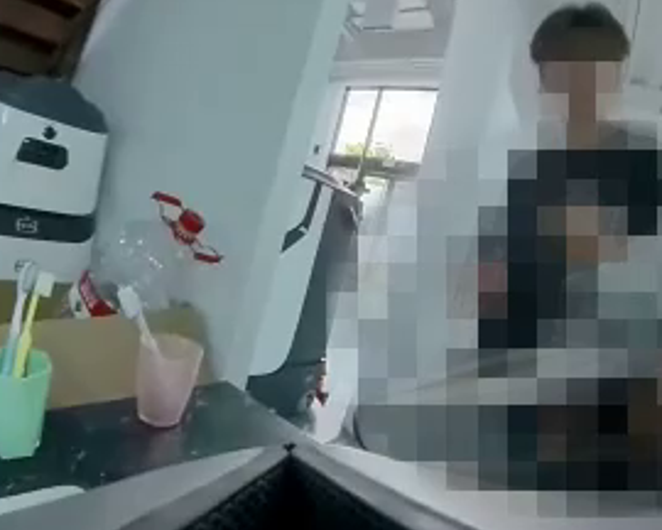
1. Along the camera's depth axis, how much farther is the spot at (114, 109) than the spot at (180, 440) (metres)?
0.964 metres
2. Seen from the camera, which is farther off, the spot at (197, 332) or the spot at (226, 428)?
The spot at (197, 332)
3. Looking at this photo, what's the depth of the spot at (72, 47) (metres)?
1.591 metres
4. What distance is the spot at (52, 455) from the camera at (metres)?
0.279 metres
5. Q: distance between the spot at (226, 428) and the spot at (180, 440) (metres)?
0.073 metres
